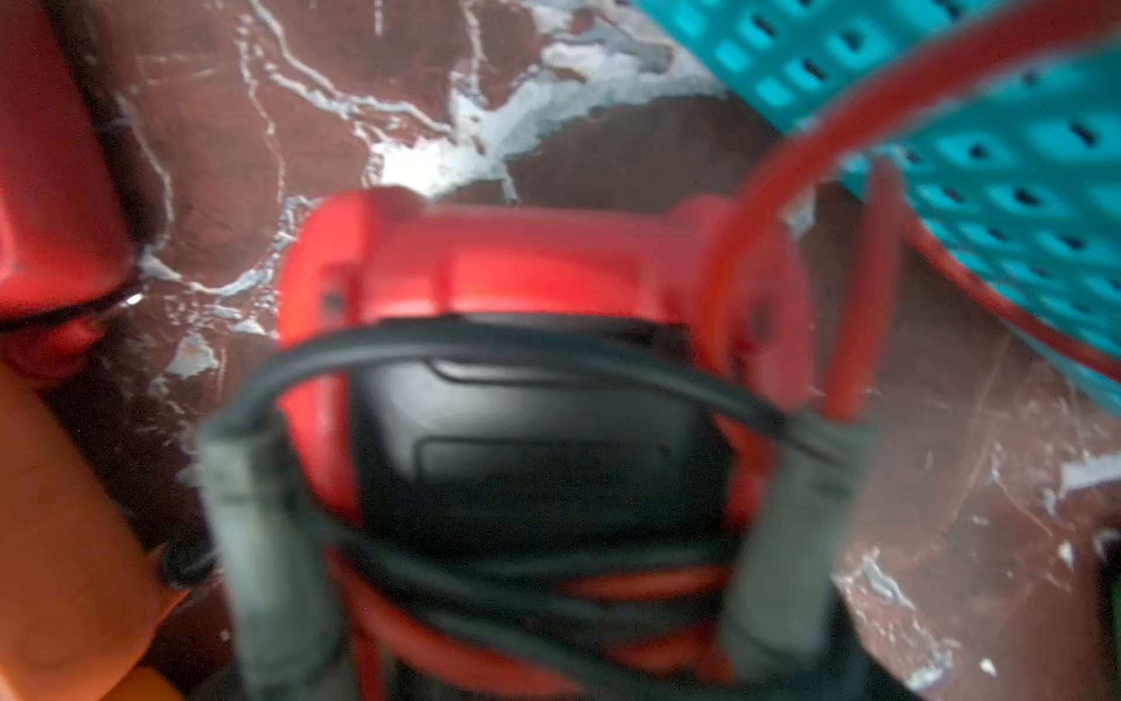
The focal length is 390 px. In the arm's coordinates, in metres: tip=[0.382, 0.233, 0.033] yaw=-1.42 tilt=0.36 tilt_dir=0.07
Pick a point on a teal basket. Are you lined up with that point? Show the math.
Teal basket: pixel (1010, 164)
Spot straight below the gripper: (551, 525)
Offset right in the picture ≈ 0.065 m
Offset up in the picture ≈ 0.079 m
Picture right, in the arm's axes = (cos(yaw), sin(yaw)) = (cos(-1.42), sin(-1.42)) = (0.150, -0.989)
Picture up, in the arm's axes = (-sin(yaw), cos(yaw)) = (0.989, 0.150)
Move = offset right × picture right + offset up × picture up = 0.065 × (0.150, -0.989) + 0.079 × (0.989, 0.150) = (0.088, -0.052) m
Goal = tip + move = (0.382, 0.233) + (0.088, -0.052) = (0.470, 0.181) m
Distance to move = √(0.088² + (-0.052)²) = 0.102 m
Lined up (within 0.02 m)? 0.102 ≥ 0.02, so no
